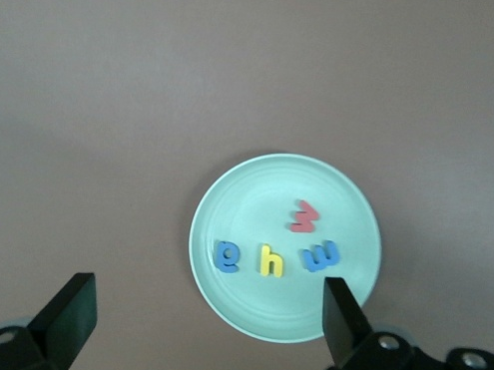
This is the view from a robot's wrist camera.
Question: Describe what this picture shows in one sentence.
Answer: A round mint-green plate holding a few small red, blue and yellow letter-shaped pieces sits on a plain greyish-brown surface, with dark gripper fingers at the bottom edge.

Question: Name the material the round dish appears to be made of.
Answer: Plastic, by the look of it

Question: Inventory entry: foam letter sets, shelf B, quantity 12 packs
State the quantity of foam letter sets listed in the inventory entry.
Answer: 12 packs

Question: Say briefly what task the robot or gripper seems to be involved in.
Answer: Picking or placing toy letters

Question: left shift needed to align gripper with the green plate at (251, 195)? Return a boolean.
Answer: False

